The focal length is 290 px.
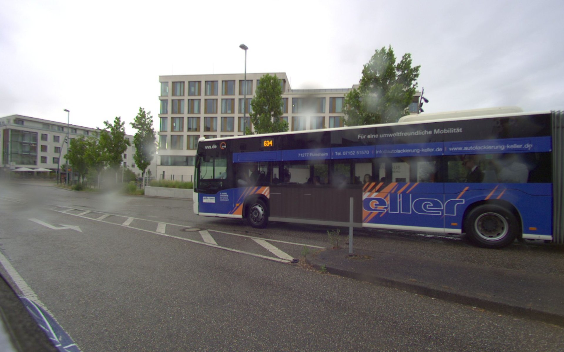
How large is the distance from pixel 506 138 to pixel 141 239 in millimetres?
25848

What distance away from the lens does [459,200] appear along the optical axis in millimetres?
6461

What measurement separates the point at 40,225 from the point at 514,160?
13520 mm

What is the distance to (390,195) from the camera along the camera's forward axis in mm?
6989

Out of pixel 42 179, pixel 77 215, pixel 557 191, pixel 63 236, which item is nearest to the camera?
pixel 557 191

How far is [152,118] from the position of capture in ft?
85.3

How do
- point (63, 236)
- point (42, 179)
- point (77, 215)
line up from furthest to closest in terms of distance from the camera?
1. point (42, 179)
2. point (77, 215)
3. point (63, 236)

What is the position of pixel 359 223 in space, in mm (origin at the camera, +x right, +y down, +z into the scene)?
(2094, 1194, 7448)

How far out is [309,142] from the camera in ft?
26.7

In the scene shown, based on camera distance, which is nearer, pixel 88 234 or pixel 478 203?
pixel 478 203

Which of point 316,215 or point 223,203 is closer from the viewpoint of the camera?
point 316,215

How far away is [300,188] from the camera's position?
817 centimetres

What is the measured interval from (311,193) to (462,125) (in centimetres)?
385

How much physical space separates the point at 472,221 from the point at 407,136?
227cm

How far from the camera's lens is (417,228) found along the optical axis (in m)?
6.83

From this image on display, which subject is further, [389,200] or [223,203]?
[223,203]

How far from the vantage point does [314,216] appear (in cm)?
800

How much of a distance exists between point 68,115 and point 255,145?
40149mm

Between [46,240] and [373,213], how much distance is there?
8.35m

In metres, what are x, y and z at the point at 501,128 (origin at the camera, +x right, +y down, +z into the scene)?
(4.76, -0.96, 6.23)

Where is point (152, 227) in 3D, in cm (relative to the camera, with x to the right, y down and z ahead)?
(-401, 163, 937)

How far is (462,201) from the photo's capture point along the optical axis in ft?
21.2

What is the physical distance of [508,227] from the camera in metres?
6.24
